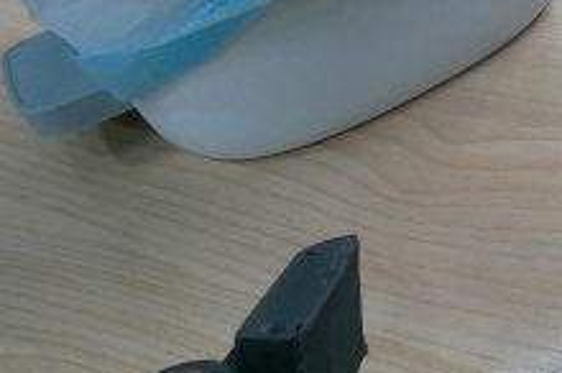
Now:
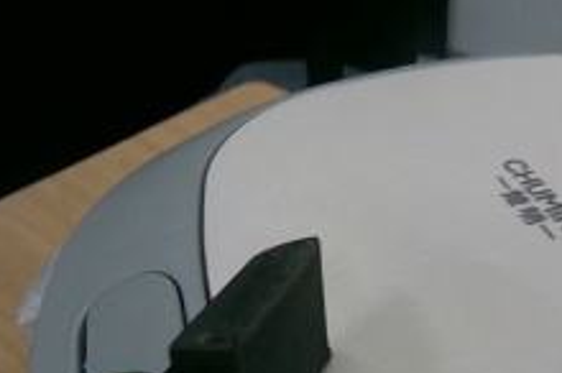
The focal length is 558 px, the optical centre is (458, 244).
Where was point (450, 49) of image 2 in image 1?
out of view
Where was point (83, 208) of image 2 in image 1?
out of view
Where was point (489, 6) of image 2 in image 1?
out of view
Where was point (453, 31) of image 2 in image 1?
out of view
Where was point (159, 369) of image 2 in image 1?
on the gripper
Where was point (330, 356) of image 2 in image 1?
on the gripper
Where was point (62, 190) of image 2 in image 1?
out of view
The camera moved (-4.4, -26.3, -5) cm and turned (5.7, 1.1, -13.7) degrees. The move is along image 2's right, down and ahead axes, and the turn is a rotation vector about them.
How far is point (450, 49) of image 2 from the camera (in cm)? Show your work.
Match in image 1: out of view, so can't triangulate
Estimated depth ≈ 196.4 cm
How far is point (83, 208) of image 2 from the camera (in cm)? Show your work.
Match in image 1: out of view, so can't triangulate
Estimated depth ≈ 51.3 cm
